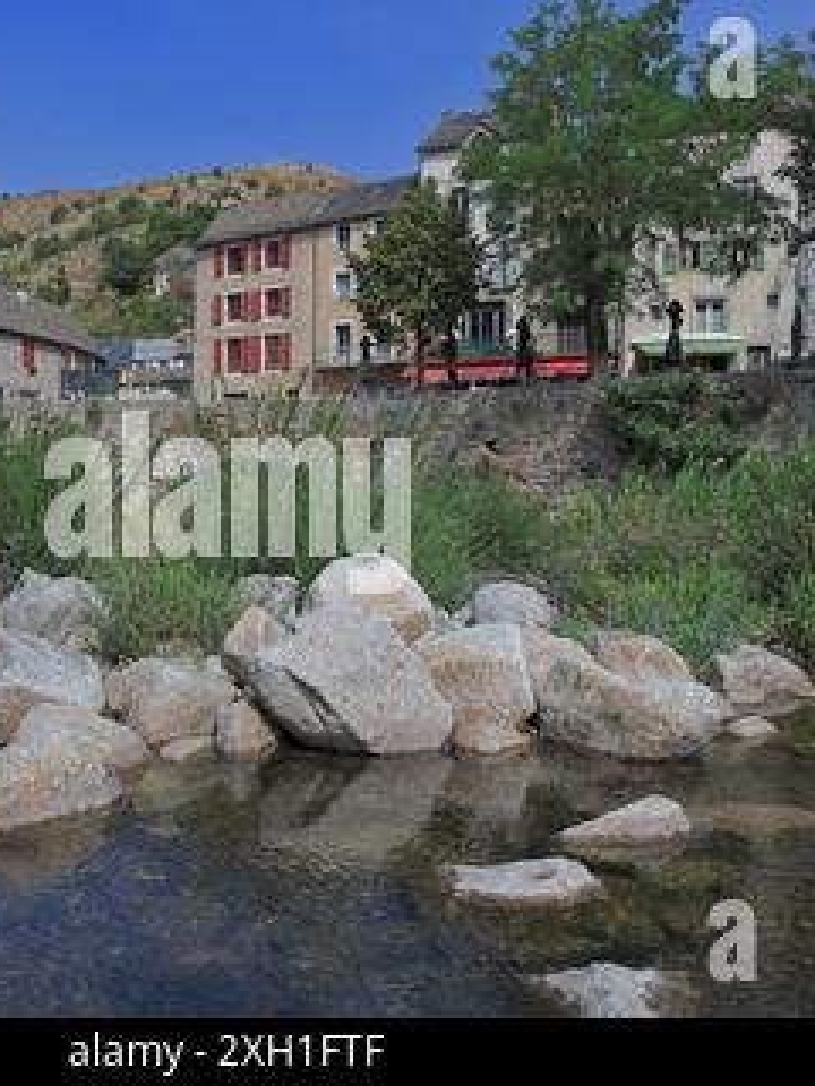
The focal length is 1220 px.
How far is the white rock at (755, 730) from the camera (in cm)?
815.6
